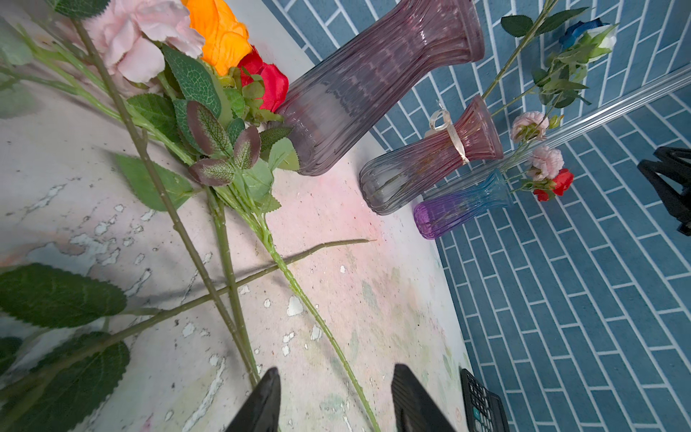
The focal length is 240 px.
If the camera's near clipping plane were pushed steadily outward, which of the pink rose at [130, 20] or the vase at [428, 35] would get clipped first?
The pink rose
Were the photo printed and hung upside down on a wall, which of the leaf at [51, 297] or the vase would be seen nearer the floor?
The vase
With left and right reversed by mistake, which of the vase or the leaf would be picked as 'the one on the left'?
The vase
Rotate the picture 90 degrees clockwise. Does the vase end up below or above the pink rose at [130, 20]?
Below
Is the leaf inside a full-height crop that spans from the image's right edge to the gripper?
No
